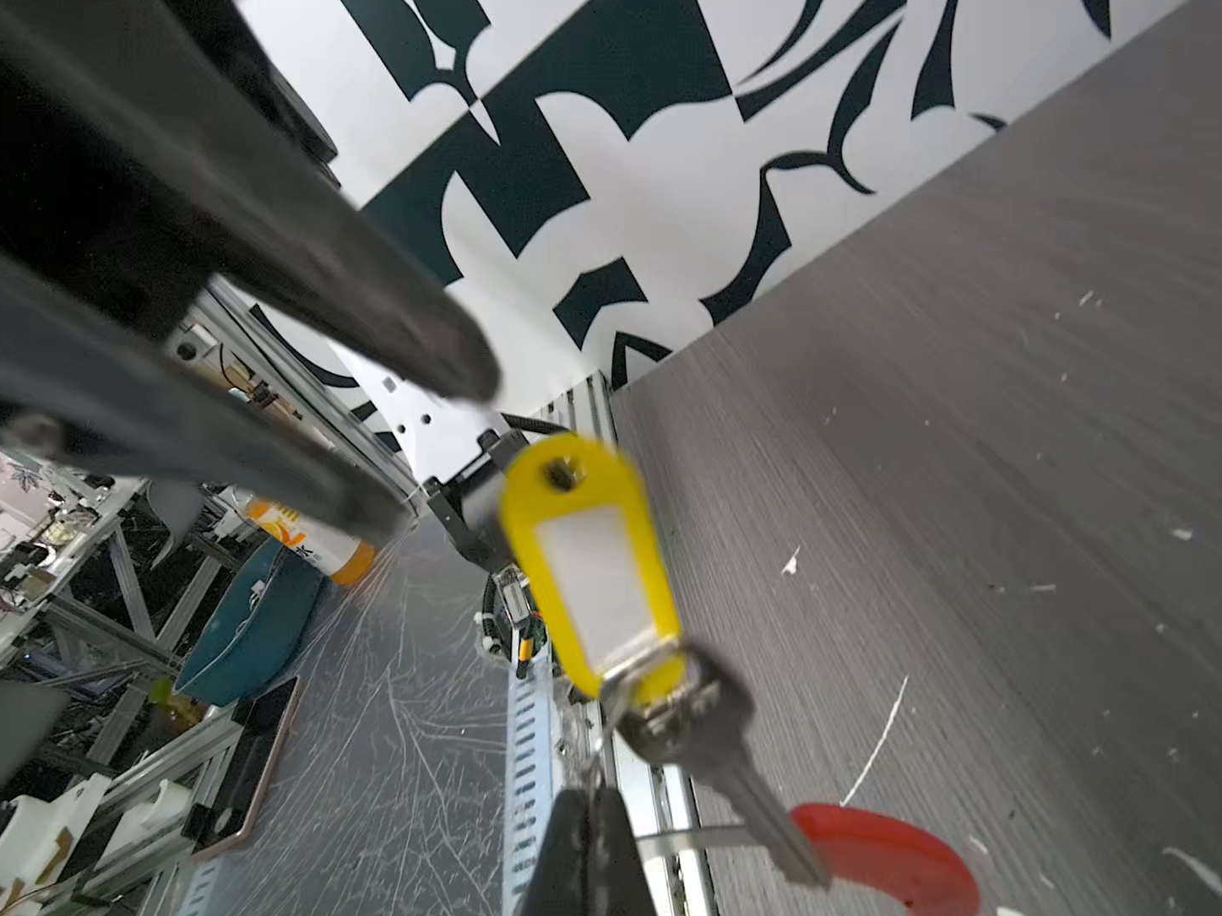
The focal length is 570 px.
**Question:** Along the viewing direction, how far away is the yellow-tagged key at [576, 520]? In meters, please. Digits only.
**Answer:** 0.092

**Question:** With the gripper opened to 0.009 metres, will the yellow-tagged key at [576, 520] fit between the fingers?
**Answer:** Nope.

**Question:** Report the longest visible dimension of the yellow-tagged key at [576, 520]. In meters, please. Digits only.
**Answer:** 0.037

